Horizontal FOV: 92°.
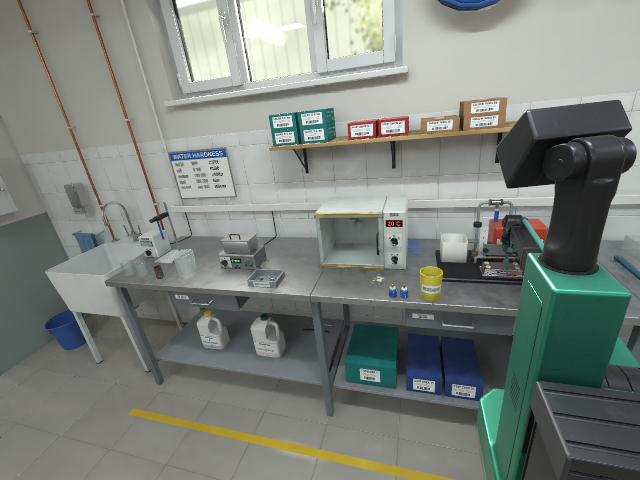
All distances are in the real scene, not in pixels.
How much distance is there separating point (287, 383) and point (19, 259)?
8.170 feet

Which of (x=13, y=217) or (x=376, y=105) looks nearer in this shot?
(x=376, y=105)

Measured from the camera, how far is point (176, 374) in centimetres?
229.1

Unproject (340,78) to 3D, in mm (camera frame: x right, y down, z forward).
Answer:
(108, -852, 1635)

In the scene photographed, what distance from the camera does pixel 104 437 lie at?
188.0 cm

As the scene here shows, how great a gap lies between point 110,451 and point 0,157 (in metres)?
2.408

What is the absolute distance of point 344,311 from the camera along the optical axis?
7.351 ft

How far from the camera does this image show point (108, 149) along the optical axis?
2316 mm

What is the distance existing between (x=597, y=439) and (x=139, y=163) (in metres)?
2.666

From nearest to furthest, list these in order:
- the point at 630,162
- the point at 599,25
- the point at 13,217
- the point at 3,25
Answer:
1. the point at 630,162
2. the point at 599,25
3. the point at 3,25
4. the point at 13,217

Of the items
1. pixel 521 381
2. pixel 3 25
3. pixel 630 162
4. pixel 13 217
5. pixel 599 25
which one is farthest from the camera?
pixel 13 217

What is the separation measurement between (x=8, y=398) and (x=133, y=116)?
2.237 metres

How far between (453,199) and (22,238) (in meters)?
3.390

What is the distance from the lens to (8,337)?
8.321 ft

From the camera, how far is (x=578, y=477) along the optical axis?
1.141ft

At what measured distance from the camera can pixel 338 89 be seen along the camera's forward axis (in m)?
1.715

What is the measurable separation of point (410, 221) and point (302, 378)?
1151 millimetres

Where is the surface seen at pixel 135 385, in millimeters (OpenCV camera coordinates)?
(-1332, 1050, 2237)

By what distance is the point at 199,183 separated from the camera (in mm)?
2193

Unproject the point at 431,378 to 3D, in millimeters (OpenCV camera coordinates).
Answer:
(583, 724, 1619)

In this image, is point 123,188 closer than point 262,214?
No

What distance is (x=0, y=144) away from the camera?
2473mm

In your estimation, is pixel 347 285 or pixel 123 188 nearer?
pixel 347 285
